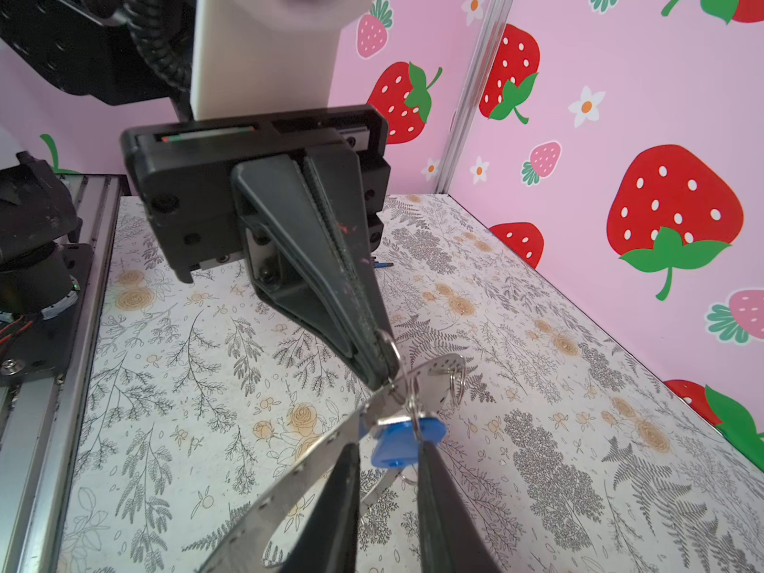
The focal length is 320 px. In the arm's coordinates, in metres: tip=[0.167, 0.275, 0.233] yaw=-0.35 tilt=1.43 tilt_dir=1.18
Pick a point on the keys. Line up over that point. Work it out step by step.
Keys: pixel (402, 442)
Spot straight below the gripper: below the image
Gap right in the image ≈ 0.007 m
Gap up in the image ≈ 0.010 m
Image right, in the arm's axes = (cos(yaw), sin(yaw)) = (cos(-0.35), sin(-0.35)) = (0.939, -0.343)
Image up, in the arm's axes = (-sin(yaw), cos(yaw)) = (0.343, 0.939)
Move = gap right * image right + gap up * image up = 0.007 * (0.939, -0.343) + 0.010 * (0.343, 0.939) = (0.010, 0.007) m
New position = tip + move = (0.167, 0.275) + (0.010, 0.007) = (0.177, 0.282) m
Distance to move = sqrt(0.010^2 + 0.007^2) = 0.012 m
Lined up to begin with (within 0.02 m)? 0.012 < 0.02, so yes
